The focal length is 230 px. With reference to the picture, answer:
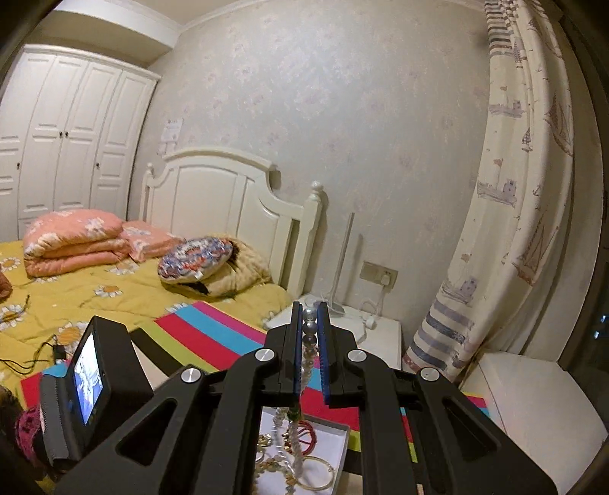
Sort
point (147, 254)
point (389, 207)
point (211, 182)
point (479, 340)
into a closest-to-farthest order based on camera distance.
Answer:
1. point (479, 340)
2. point (389, 207)
3. point (147, 254)
4. point (211, 182)

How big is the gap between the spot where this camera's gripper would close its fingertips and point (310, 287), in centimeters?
112.1

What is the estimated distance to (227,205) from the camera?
1.318 metres

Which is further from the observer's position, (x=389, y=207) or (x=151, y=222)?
(x=151, y=222)

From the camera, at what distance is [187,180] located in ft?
4.677

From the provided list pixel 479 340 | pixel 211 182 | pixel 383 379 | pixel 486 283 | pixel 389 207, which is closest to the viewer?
pixel 383 379

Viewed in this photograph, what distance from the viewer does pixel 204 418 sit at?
5.3 centimetres

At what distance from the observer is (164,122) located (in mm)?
1561

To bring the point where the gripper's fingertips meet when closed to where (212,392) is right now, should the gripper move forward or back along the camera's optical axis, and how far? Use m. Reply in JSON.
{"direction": "back", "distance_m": 0.068}

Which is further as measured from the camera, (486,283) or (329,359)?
(486,283)

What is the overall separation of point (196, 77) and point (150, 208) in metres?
1.179

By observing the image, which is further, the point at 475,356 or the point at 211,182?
the point at 211,182

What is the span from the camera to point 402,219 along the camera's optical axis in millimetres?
1029

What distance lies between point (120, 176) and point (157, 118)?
66.2 centimetres

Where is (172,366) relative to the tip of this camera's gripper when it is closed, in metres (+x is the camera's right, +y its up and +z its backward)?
(-0.255, -0.182, -0.227)

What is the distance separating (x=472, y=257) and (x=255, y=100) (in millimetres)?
1426

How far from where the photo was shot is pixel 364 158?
105.6 cm

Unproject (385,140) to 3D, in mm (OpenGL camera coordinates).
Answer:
(385, 543, -1006)

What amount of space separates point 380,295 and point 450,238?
0.449m

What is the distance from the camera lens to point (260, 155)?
125.3 cm

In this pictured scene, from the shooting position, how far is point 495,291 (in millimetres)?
435

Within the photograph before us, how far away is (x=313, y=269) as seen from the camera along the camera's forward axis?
1.220 meters

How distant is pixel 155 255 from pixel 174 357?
109.8 centimetres

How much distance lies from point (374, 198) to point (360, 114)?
44.9 cm

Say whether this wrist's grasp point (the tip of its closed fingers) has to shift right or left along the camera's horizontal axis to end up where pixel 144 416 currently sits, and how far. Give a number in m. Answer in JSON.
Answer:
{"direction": "left", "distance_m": 0.045}

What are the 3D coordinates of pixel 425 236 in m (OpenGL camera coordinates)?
(0.557, 0.074, -0.998)

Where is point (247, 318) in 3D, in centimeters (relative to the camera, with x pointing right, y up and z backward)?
(-23.6, -26.9, -90.2)
